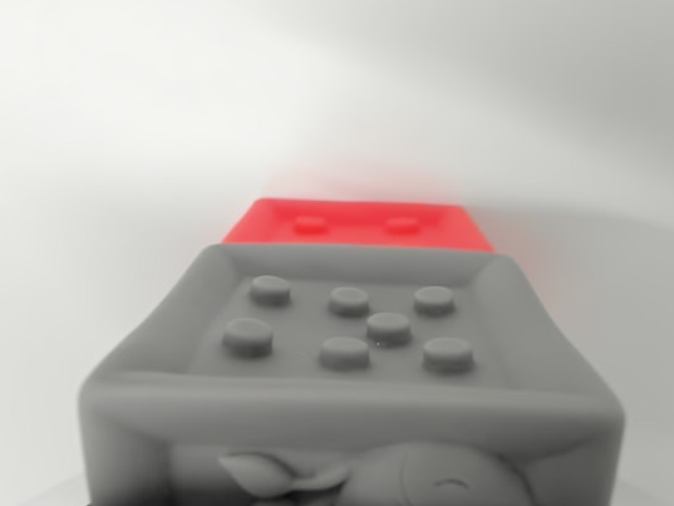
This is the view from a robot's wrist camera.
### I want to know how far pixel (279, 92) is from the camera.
15.7 centimeters

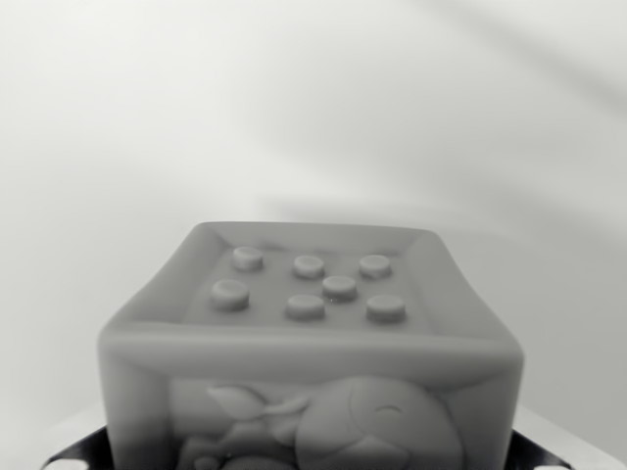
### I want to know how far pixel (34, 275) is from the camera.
15.6 centimeters

